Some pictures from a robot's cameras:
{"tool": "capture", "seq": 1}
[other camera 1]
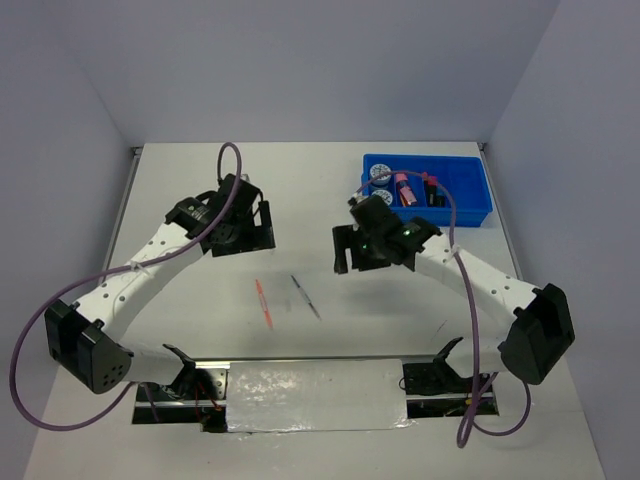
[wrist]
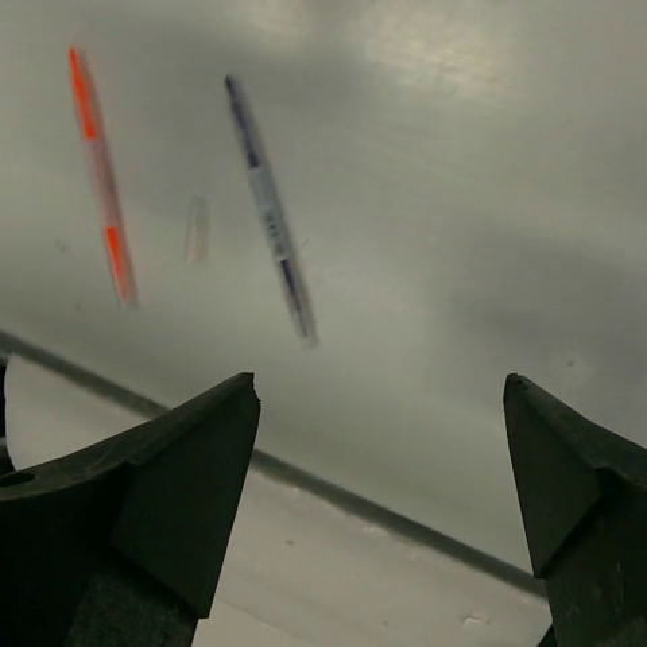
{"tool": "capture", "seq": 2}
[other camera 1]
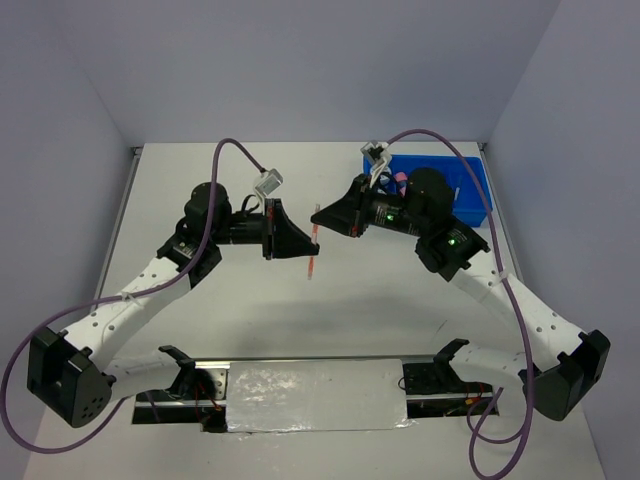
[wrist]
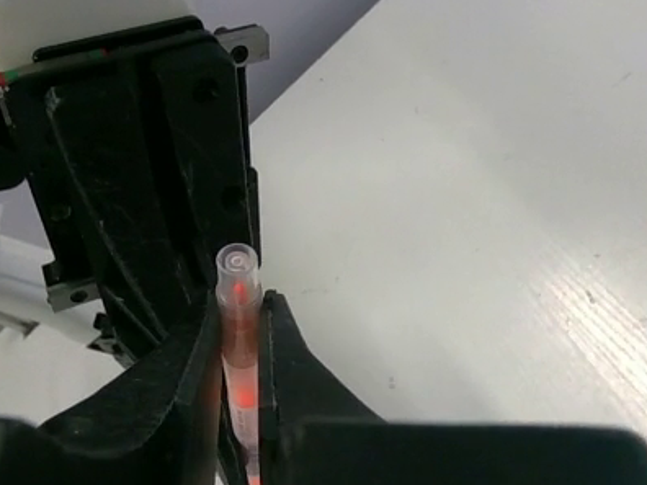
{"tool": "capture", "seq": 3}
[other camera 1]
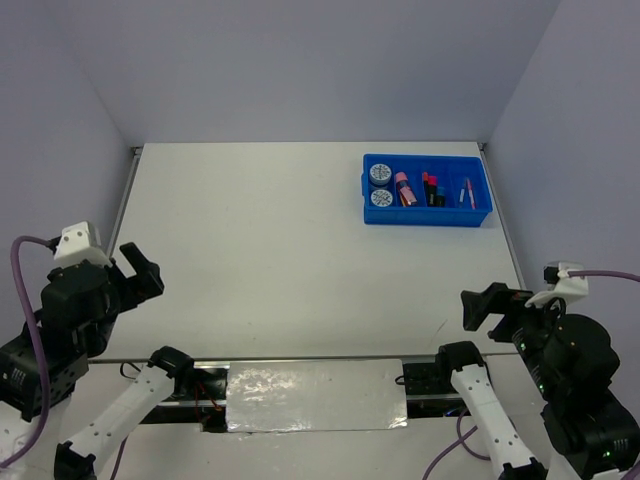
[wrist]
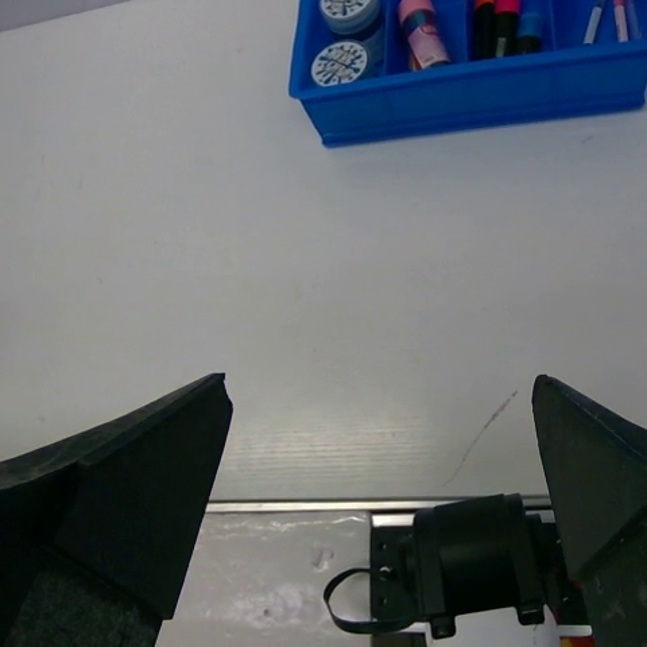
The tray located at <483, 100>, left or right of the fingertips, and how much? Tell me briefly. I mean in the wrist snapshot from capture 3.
0.084 meters to the right.
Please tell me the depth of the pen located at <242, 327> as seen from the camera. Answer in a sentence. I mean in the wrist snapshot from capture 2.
The depth is 0.133 meters.
